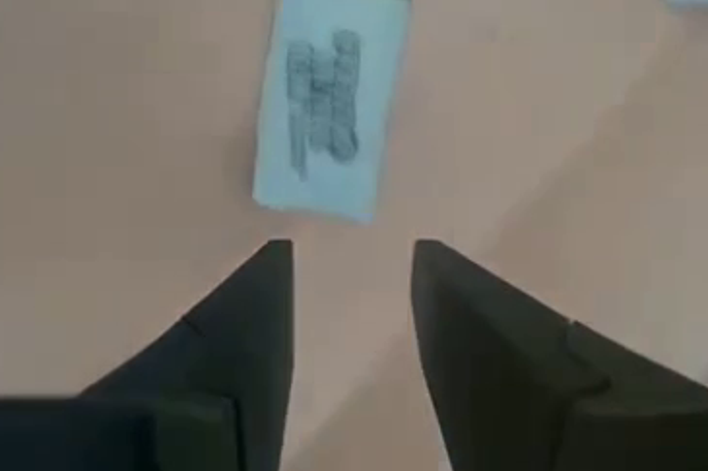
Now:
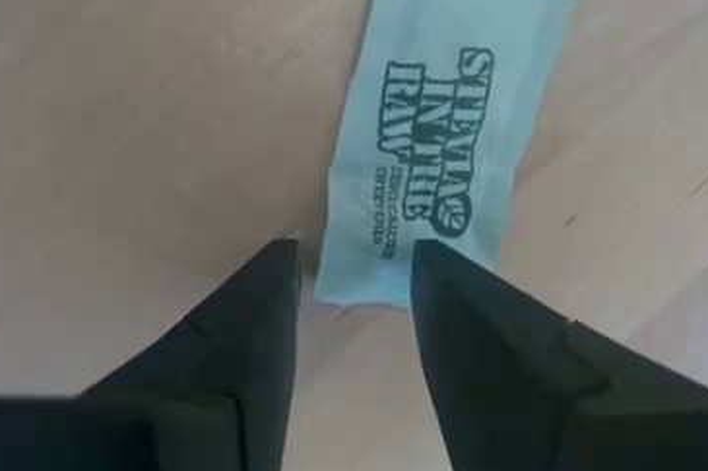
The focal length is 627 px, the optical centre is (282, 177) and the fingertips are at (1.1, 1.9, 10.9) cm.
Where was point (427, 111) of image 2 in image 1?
[318, 78]
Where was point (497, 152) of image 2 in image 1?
[370, 101]
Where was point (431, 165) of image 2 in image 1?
[325, 112]
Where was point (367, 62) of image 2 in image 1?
[276, 51]
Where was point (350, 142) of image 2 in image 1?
[269, 101]
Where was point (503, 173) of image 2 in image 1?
[376, 118]
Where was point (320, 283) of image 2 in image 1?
[257, 192]
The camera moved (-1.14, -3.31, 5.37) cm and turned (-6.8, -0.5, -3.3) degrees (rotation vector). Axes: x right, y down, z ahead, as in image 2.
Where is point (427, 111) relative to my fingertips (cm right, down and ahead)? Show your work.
Same point in image 1: (318, 78)
Lens distortion: small
Without the rotation = (318, 78) rotated by (6.8, 0.5, 3.3) degrees = (332, 2)
Shift in y = 2 - 111 = -109 px
Pixels from centre = 2 - 177 = -175 px
Depth = (focal length * move down - pixels from centre * move ahead) / shift = (627 * (-3.31) - (-175) * 5.37) / (-109) = (-2075.37 - (-939.75)) / (-109) = -1135.62 / (-109) = 10.4 cm
Right of the camera = (x - centre x) * depth / focal length = (427 - 282) * 10.4 / 627 = 2.4 cm
Down from the camera = (y - centre y) * depth / focal length = (111 - 177) * 10.4 / 627 = -1.1 cm
From the fingertips = (right, down, depth) - fingertips = (2.4, -1.1, 10.4) - (1.1, 1.9, 10.9) = (1.3, -3.0, -0.5) cm
Between the fingers? no
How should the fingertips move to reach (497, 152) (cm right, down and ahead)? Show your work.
Same point in image 1: (370, 101)
Lens distortion: small
Without the rotation = (370, 101) rotated by (6.8, 0.5, 3.3) degrees = (384, 29)
Shift in y = 29 - 152 = -123 px
Pixels from centre = 29 - 177 = -148 px
Depth = (focal length * move down - pixels from centre * move ahead) / shift = (627 * (-3.31) - (-148) * 5.37) / (-123) = (-2075.37 - (-794.76)) / (-123) = -1280.61 / (-123) = 10.4 cm
Right of the camera = (x - centre x) * depth / focal length = (497 - 282) * 10.4 / 627 = 3.6 cm
Down from the camera = (y - centre y) * depth / focal length = (152 - 177) * 10.4 / 627 = -0.4 cm
From the fingertips = (right, down, depth) - fingertips = (3.6, -0.4, 10.4) - (1.1, 1.9, 10.9) = (2.5, -2.3, -0.5) cm
Between the fingers? no
